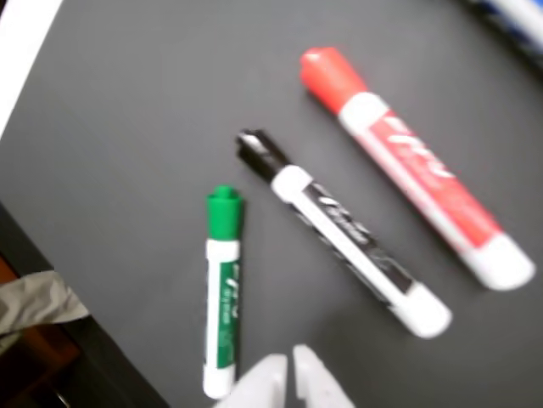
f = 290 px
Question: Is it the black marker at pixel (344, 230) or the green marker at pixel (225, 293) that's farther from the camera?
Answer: green marker

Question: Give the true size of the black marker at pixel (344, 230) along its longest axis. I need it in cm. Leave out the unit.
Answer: 13.3

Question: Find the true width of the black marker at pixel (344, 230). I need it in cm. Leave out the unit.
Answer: 1.8

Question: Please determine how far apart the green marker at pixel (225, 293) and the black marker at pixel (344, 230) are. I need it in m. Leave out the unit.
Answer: 0.078

